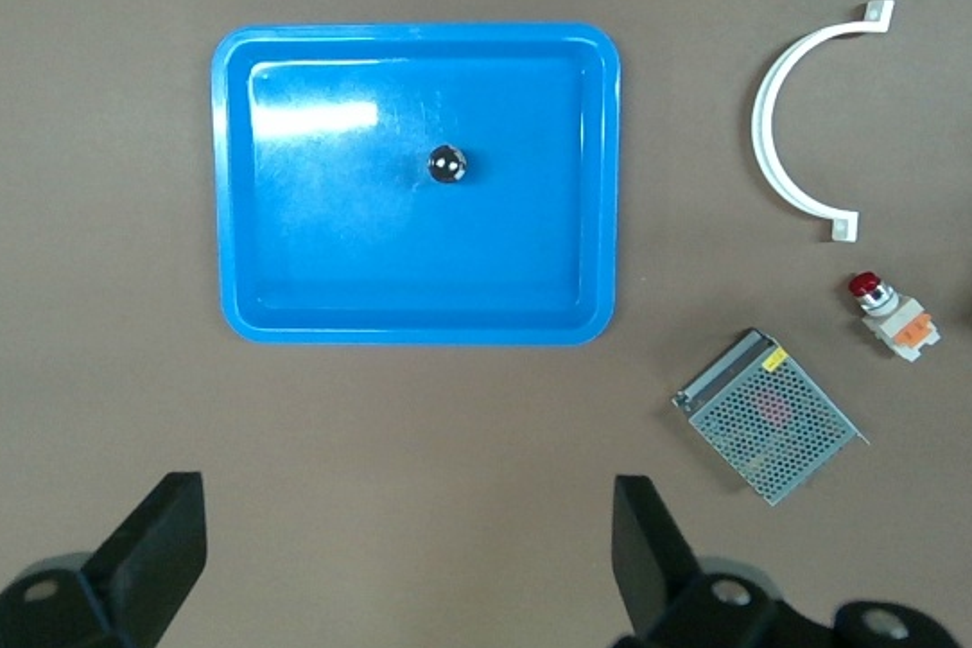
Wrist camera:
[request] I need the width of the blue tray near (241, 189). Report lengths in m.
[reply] Approximately 0.335 m
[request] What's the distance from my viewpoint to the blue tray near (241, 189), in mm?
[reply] Approximately 597 mm
